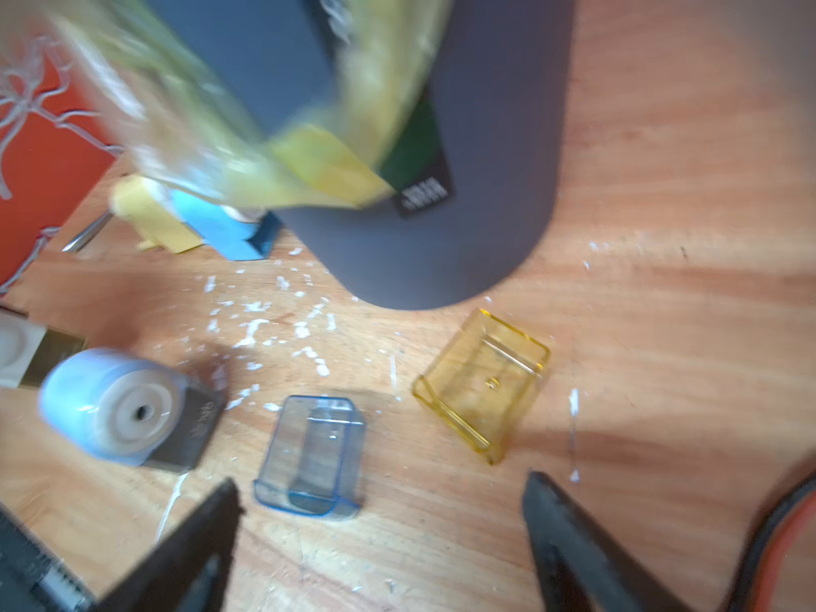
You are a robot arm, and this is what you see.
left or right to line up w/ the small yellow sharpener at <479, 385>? right
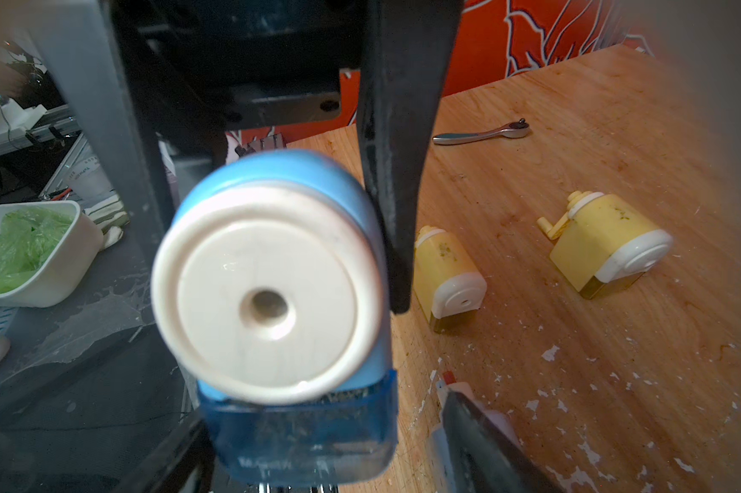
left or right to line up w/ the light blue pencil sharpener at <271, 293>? left
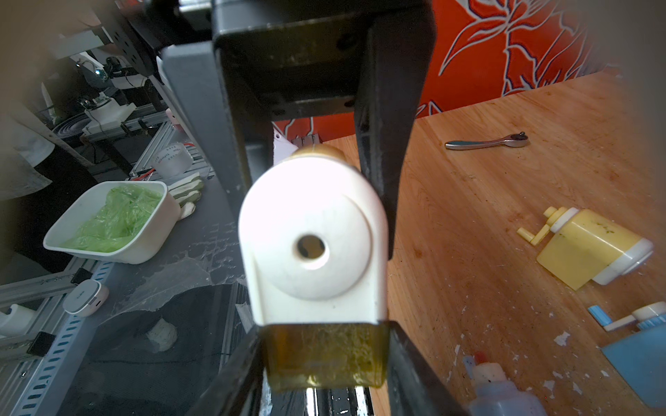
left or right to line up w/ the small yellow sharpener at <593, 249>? right
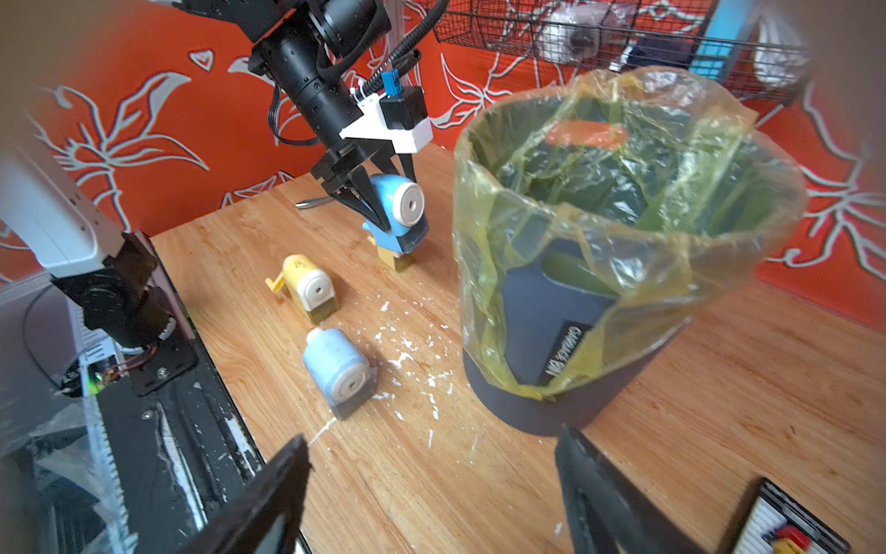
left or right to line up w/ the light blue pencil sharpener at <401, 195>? left
